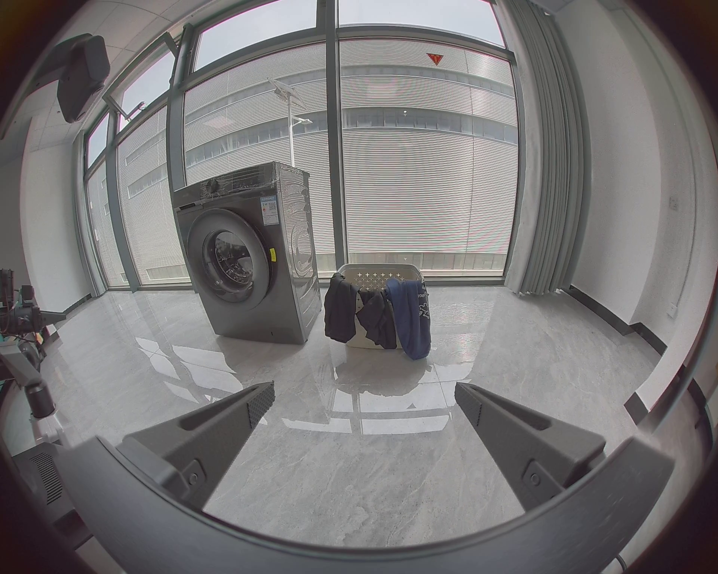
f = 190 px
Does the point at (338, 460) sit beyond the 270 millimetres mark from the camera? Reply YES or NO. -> YES.
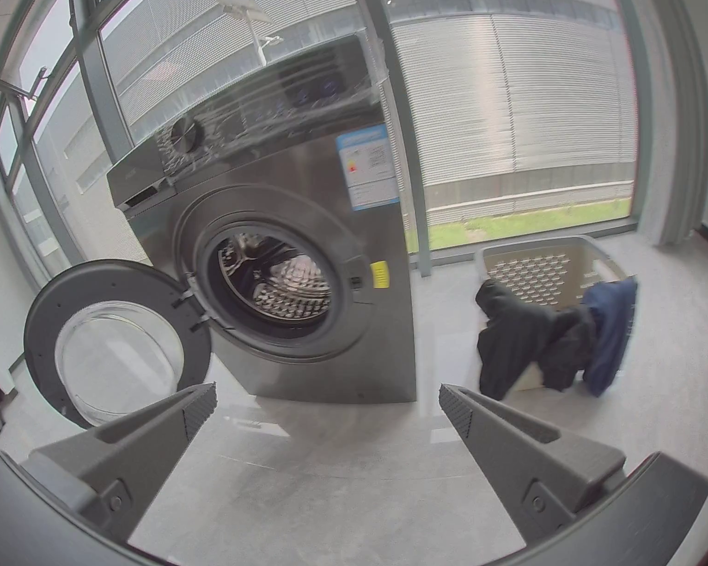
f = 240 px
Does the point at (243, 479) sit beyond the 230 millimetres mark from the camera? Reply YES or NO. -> YES.
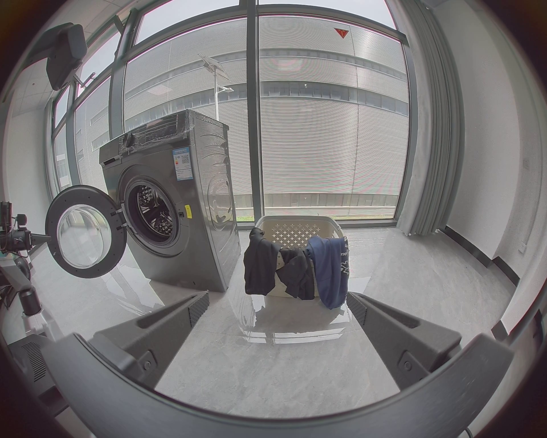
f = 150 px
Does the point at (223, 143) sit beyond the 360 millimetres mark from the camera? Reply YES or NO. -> YES.
